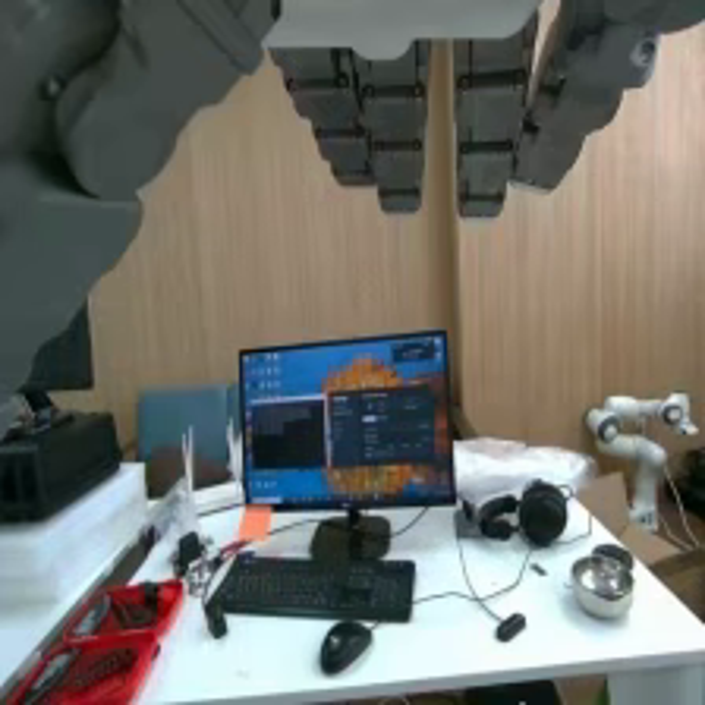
> How far should the jaws open to grab the metal bowl @ (602, 586)? Answer in cm. Tell me briefly.
Edge to edge, the metal bowl @ (602, 586) spans 10.2 centimetres.
> Can you estimate how long the monitor @ (350, 426) is? Answer in cm. Tell me briefly.
At its longest, the monitor @ (350, 426) measures roughly 53.4 centimetres.
> Work out how far the metal bowl @ (602, 586) is from the camera's viewpoint. Answer in cm. Tell me briefly.
The distance from the camera to the metal bowl @ (602, 586) is 80.4 centimetres.
> Which of the keyboard @ (369, 590) and the mouse @ (347, 643) is at the front, depth-wise? Tell me briefly.
Of the keyboard @ (369, 590) and the mouse @ (347, 643), the camera is closer to the mouse.
